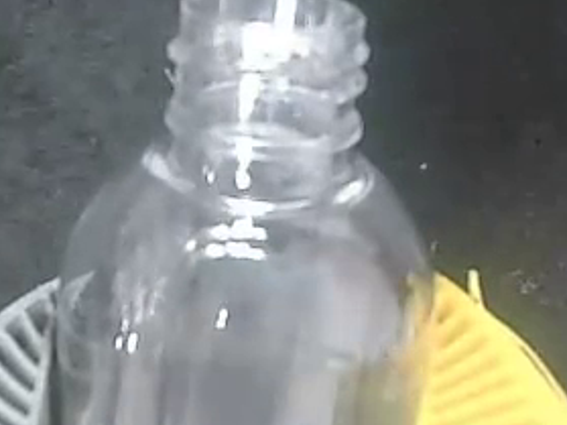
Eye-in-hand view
**Question:** Determine whether the spot at (525, 419) is positioned at a distance of less than 200 mm from the camera.
A. Yes B. No
**Answer:** A

**Question:** How far from the camera would you say the spot at (543, 421) is?
A. 103 mm B. 60 mm
**Answer:** A

**Question:** What's the depth to the spot at (452, 263)?
A. 175 mm B. 46 mm C. 90 mm
**Answer:** A

**Question:** Measured from the camera, is the spot at (557, 123) farther than the spot at (37, 336)?
A. No B. Yes
**Answer:** B

**Question:** How far is the spot at (399, 72) to the spot at (525, 419)?
A. 76 mm B. 45 mm
**Answer:** A

**Question:** What distance is there between the spot at (543, 421) and the spot at (557, 123)?
A. 44 mm B. 77 mm C. 241 mm D. 136 mm
**Answer:** B

**Question:** What's the 3D distance the spot at (533, 90) to the spot at (452, 263)?
A. 77 mm B. 16 mm C. 36 mm D. 165 mm
**Answer:** C

